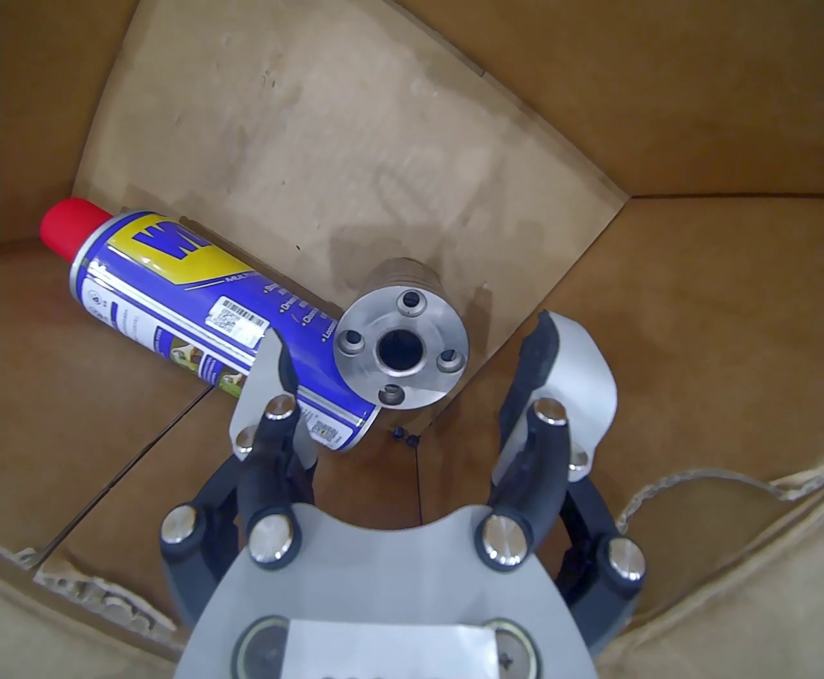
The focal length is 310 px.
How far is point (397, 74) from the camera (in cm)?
15.5
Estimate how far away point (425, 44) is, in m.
0.149
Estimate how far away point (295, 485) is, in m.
0.074
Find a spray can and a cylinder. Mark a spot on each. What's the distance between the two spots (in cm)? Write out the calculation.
Spray can: at (158, 283), depth ~ 13.8 cm
Cylinder: at (402, 343), depth ~ 12.5 cm
Offset in the image plane ~ 11.3 cm
Depth offset = 13.8 - 12.5 = 1.3 cm
Total distance = sqrt(offset in the image plane**2 + depth offset**2) = sqrt(11.3**2 + 1.3**2) = 11.4 cm
